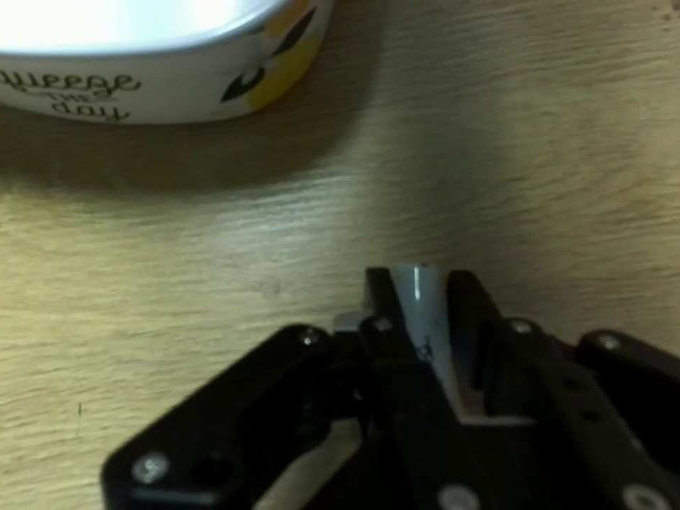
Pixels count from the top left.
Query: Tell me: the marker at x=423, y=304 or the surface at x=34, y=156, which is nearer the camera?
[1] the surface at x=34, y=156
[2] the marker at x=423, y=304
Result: [2]
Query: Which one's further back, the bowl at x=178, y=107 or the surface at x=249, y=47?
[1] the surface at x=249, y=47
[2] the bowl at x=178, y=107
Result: [2]
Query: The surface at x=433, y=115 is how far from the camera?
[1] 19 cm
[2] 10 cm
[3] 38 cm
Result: [1]
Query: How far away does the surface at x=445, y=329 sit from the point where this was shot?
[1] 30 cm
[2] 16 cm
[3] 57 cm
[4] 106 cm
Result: [2]
